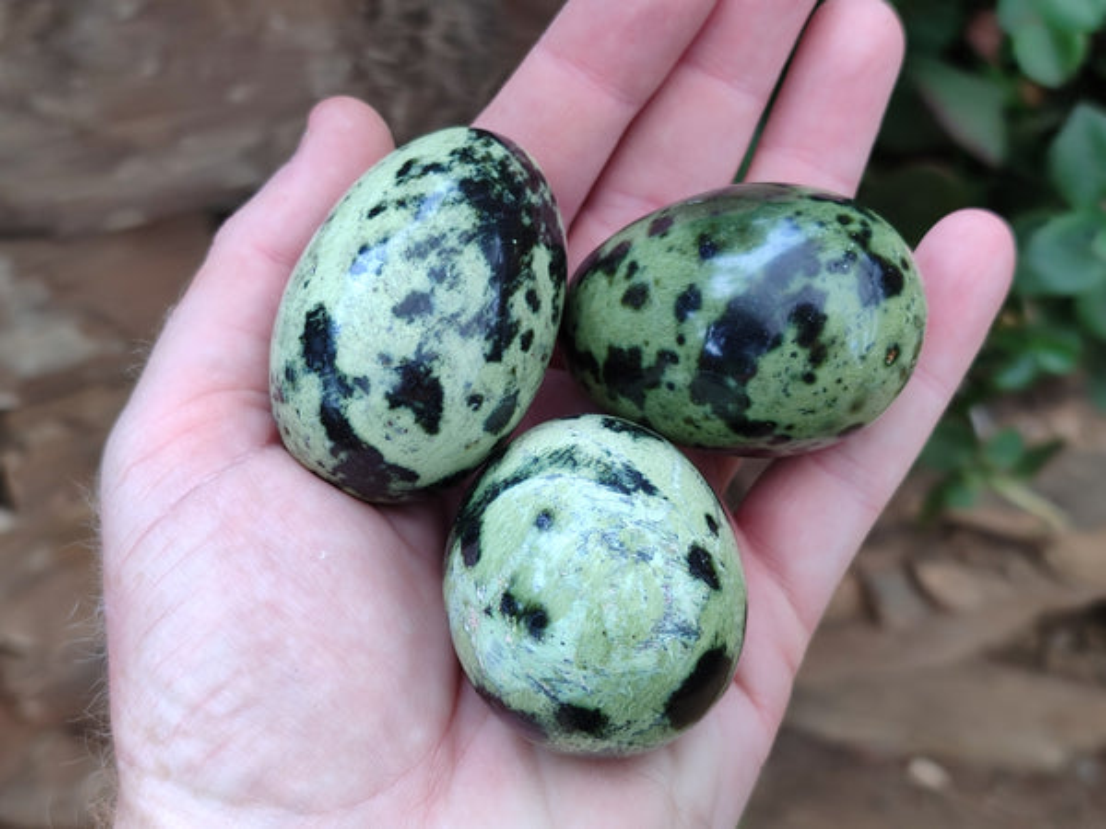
Input: How far from the camera would you say the leopard stone egg seen at (x=421, y=315) is (m)?
Output: 0.228 m
Input: Hey, how wide's the leopard stone egg seen at (x=421, y=315) (m)?
Output: 0.036 m
Input: wondering how long the leopard stone egg seen at (x=421, y=315) is
Give it in m.
Output: 0.052 m
